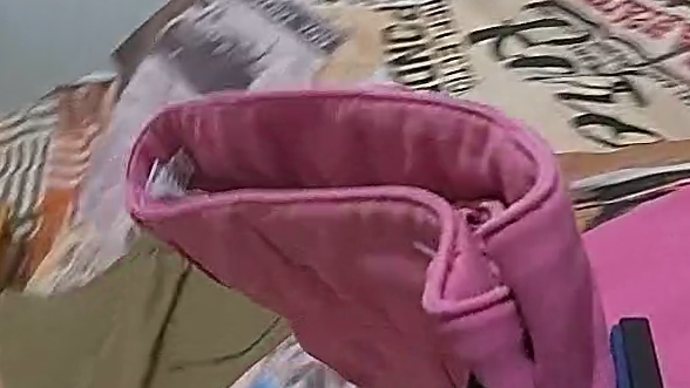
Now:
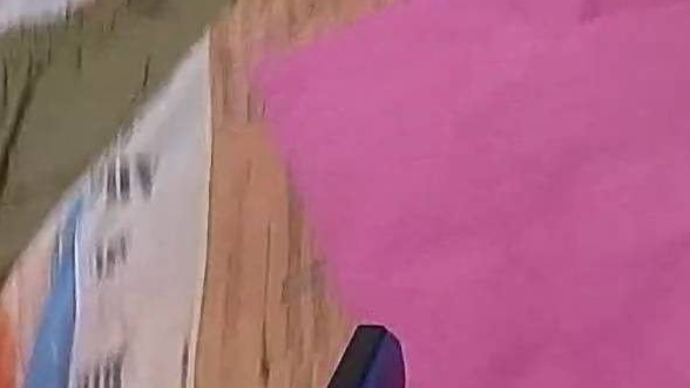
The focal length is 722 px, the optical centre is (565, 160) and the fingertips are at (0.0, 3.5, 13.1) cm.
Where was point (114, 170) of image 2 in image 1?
[308, 365]
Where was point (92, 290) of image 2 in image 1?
out of view
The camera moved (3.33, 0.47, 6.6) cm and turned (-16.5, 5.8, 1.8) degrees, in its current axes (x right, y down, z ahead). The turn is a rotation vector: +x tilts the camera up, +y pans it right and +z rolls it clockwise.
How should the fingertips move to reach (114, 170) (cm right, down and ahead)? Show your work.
Match in image 1: (308, 365)
Lens distortion: too large to triangulate
Estimated depth ~ 25.6 cm
Right of the camera ~ -18.6 cm
Down from the camera ~ 0.4 cm
Offset = (right, down, depth) - fingertips = (-18.6, 0.4, 25.6) - (0.0, 3.5, 13.1) = (-18.6, -3.1, 12.5) cm
Between the fingers? no
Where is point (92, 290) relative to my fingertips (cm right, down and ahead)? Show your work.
Match in image 1: out of view, so can't triangulate
Estimated depth ~ 22.6 cm
Right of the camera ~ -17.8 cm
Down from the camera ~ 4.9 cm
Offset = (right, down, depth) - fingertips = (-17.8, 4.9, 22.6) - (0.0, 3.5, 13.1) = (-17.8, 1.4, 9.5) cm
Between the fingers? no
